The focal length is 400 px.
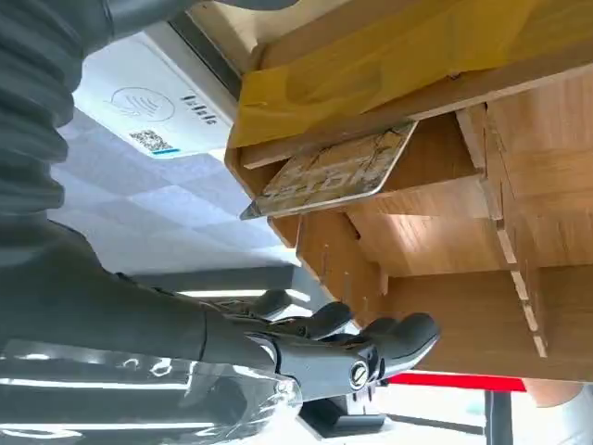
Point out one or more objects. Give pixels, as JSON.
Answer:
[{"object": "card", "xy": [333, 171]}]

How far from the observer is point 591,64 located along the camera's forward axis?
99mm

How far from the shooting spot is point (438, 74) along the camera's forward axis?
0.411ft

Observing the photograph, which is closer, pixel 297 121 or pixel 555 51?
pixel 555 51

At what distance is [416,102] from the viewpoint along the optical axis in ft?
0.43

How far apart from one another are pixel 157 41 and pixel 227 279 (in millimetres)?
3620

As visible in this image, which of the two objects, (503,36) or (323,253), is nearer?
(503,36)

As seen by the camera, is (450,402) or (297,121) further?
(450,402)

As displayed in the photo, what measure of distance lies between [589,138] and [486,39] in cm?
5.6

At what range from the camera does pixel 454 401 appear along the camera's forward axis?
305.4cm

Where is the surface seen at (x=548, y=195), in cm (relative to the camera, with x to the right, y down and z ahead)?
(11.2, -1.2, 16.8)

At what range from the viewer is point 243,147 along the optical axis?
183 millimetres

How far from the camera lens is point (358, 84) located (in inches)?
5.93

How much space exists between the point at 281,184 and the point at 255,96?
6.3cm

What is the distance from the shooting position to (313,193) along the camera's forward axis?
0.404 ft

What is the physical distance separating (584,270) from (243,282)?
11.491ft

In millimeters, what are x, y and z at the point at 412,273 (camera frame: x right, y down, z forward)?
(79, 34, 265)

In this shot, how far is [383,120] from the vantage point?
13.6cm
